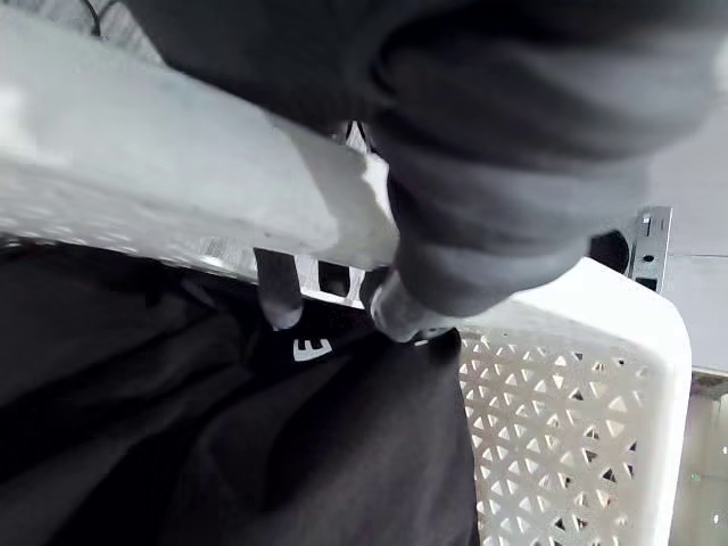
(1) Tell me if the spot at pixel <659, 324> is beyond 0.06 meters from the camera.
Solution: Yes
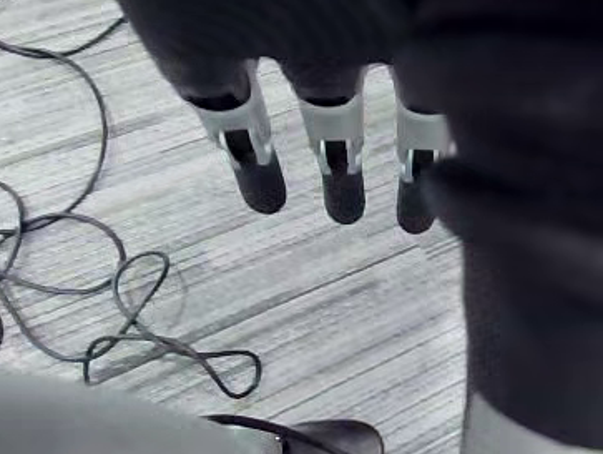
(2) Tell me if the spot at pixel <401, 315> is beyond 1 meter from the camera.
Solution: No
